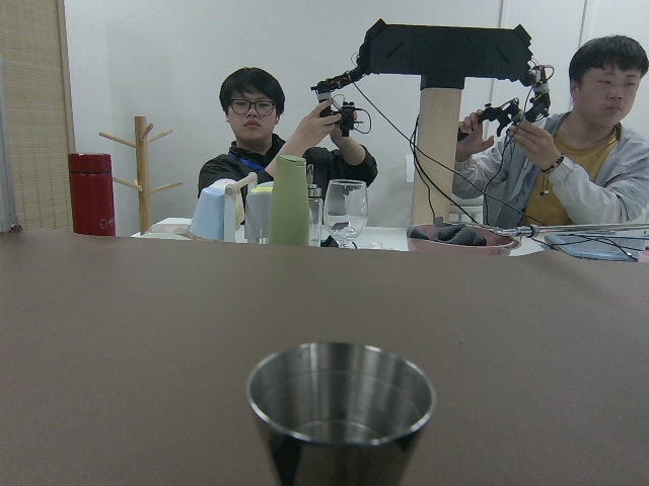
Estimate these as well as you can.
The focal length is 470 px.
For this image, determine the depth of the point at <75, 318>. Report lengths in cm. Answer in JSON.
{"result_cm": 42.9}
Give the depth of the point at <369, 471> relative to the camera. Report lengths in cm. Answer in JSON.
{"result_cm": 16.1}
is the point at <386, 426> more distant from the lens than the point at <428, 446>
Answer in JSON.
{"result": false}
